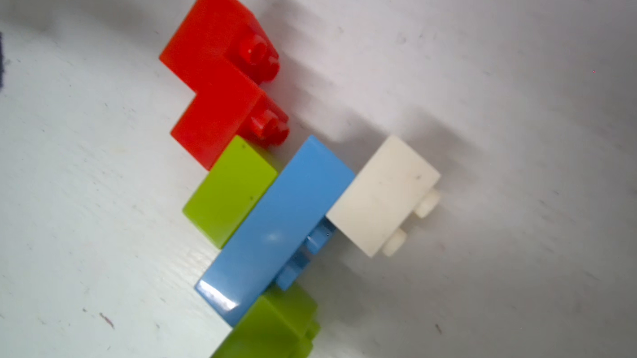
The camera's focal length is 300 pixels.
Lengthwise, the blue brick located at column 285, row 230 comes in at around 6.4 cm.
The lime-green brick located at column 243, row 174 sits 10.3 cm from the camera.
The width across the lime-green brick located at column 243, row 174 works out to 1.9 cm.
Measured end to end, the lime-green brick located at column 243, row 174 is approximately 3.4 cm.
